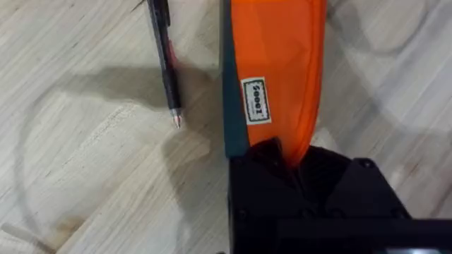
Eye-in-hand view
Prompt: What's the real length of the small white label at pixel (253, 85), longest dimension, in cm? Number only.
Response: 3.4

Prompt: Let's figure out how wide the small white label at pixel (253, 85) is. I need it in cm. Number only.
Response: 1.8

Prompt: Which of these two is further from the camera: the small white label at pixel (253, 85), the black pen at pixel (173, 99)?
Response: black pen

